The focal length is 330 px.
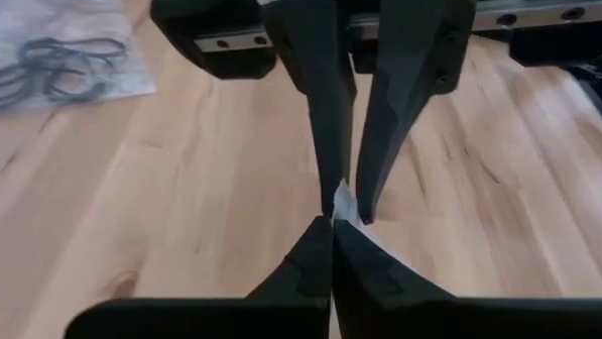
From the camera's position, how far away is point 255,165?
0.257m

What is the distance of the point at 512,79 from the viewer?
436 millimetres

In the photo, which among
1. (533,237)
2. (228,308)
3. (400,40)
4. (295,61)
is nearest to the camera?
(228,308)

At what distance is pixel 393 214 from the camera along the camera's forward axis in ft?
0.844

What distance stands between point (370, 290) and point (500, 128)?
372 millimetres

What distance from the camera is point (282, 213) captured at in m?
0.236

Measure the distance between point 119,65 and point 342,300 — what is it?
296mm

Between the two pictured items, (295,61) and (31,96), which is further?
(31,96)

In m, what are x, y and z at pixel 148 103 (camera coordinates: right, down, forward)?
(-0.126, -0.055, 0.271)

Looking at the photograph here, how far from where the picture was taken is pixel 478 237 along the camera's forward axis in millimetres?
262

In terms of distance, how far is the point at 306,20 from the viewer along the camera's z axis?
4.70 inches

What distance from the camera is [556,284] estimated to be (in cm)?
25.1

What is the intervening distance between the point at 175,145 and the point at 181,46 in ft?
0.355

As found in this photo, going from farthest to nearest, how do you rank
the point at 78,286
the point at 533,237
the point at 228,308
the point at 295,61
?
1. the point at 533,237
2. the point at 78,286
3. the point at 295,61
4. the point at 228,308

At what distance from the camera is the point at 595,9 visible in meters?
0.116

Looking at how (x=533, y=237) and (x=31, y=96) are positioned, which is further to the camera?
(x=533, y=237)

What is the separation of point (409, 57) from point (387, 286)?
82 millimetres

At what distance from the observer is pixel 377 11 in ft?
0.433

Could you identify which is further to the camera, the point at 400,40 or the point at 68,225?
the point at 68,225

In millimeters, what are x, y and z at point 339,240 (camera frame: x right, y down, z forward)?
(10, 19, 85)

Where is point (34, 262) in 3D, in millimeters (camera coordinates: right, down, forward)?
(-151, 53, 182)

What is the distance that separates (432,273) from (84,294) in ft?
0.728

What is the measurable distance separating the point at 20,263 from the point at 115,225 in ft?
0.164
